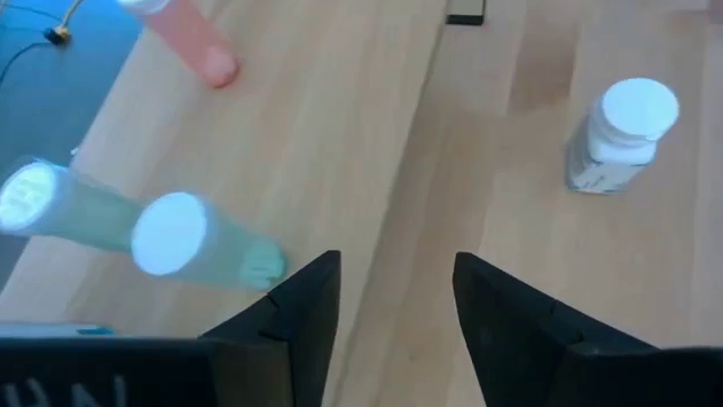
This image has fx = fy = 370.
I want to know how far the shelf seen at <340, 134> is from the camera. That's 0.183 m.
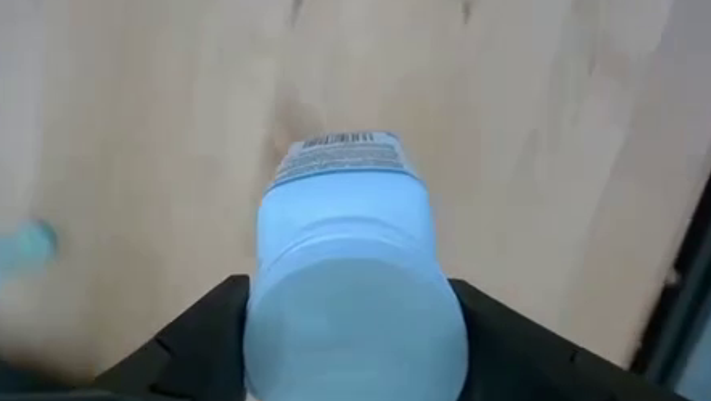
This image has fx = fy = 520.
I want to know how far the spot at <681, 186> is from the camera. That's 0.292 m.
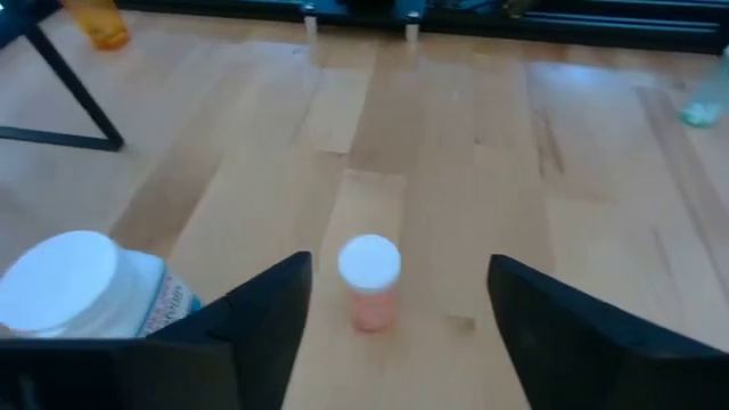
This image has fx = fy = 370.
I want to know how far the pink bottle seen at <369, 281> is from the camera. That's 0.154 m.
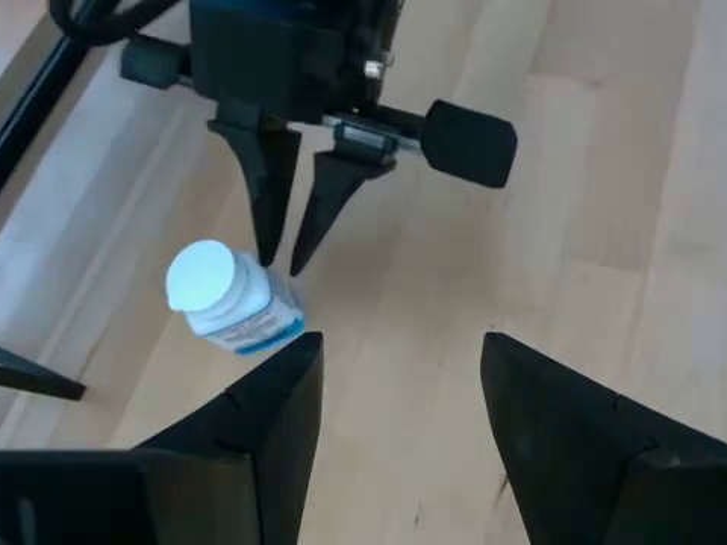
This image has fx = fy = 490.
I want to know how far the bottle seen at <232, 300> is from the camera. That's 0.244 m.
